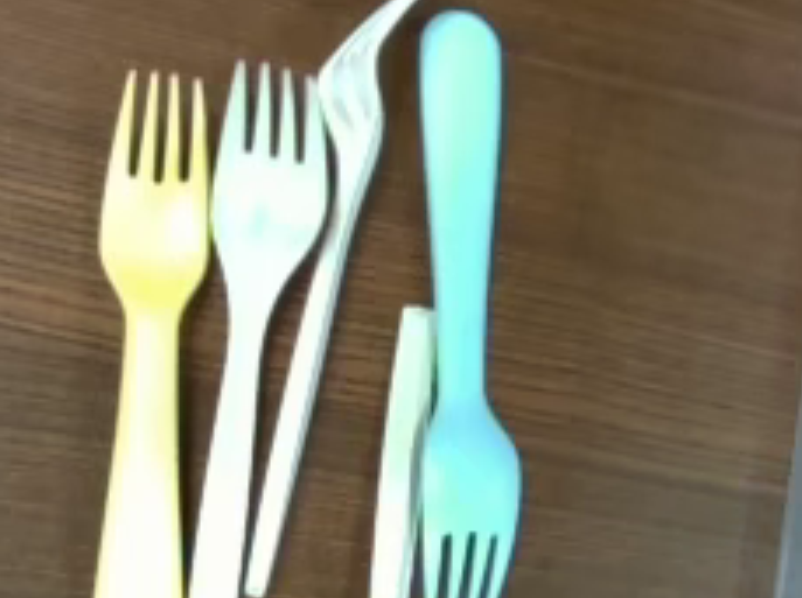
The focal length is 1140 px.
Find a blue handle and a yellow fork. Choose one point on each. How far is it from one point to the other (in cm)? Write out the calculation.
Blue handle: at (460, 75), depth ~ 29.1 cm
Yellow fork: at (155, 194), depth ~ 26.9 cm
Difference across the image ~ 8.3 cm
Depth difference = 29.1 - 26.9 = 2.2 cm
Straight-line distance = sqrt(difference across the image**2 + depth difference**2) = sqrt(8.3**2 + 2.2**2) = 8.6 cm
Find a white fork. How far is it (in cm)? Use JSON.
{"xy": [271, 180], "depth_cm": 26.7}
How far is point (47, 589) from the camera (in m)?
0.256
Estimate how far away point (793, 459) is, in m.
0.311
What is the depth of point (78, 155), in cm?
27.0
